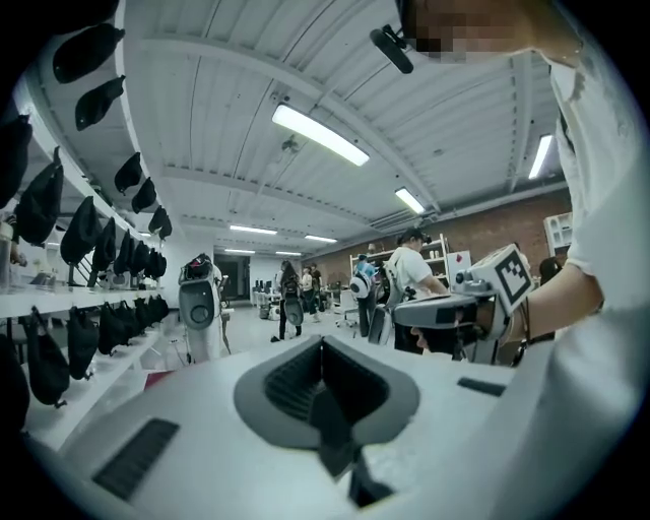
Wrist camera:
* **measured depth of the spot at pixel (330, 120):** 1.40 meters
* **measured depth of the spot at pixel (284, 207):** 3.42 meters
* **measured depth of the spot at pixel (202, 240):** 4.12 meters
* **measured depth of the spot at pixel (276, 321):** 3.94 meters
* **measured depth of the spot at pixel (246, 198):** 2.91 meters
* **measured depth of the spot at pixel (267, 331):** 3.15 meters
